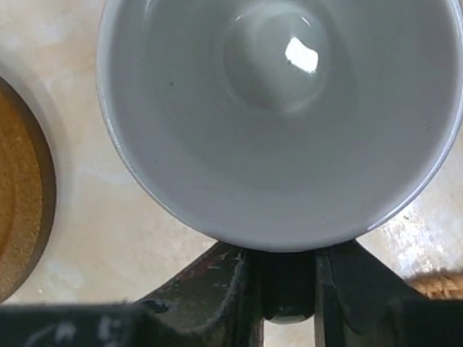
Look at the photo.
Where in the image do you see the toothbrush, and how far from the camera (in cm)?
no toothbrush in view
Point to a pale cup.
x=282, y=63
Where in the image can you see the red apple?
can't see any red apple
